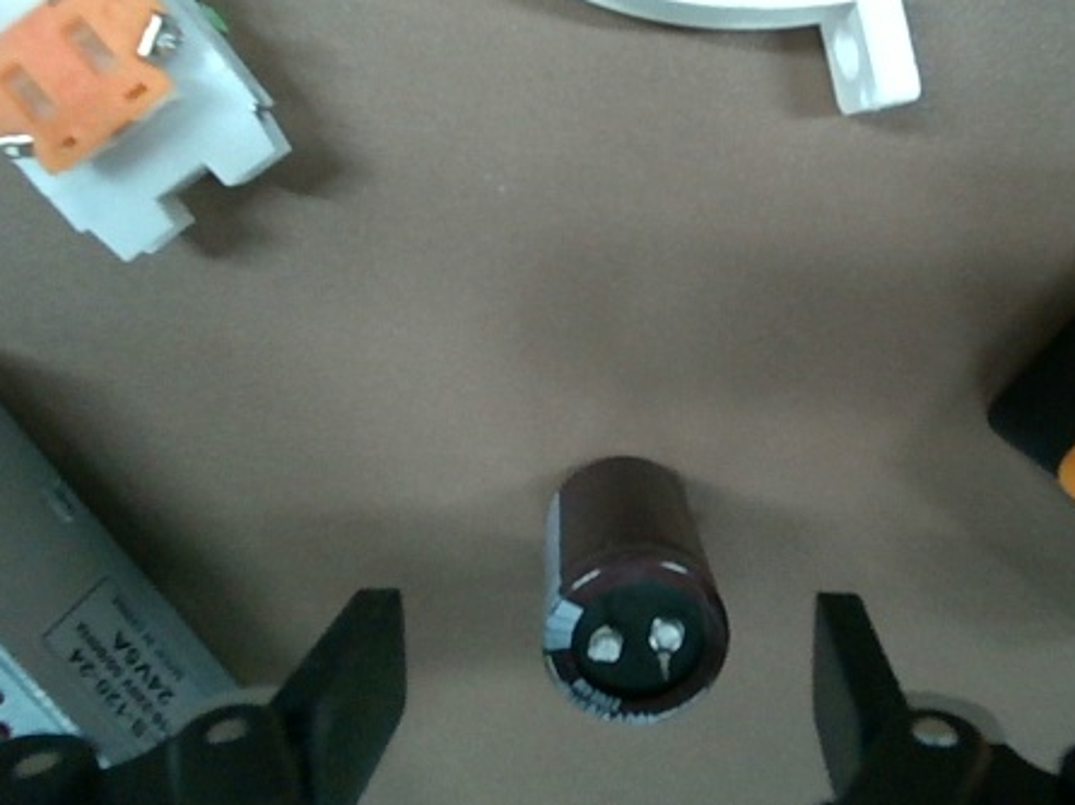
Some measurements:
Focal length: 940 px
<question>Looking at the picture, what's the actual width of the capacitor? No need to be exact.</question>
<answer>approx. 3 centimeters</answer>
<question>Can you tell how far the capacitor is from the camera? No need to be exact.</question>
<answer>approx. 15 centimeters</answer>
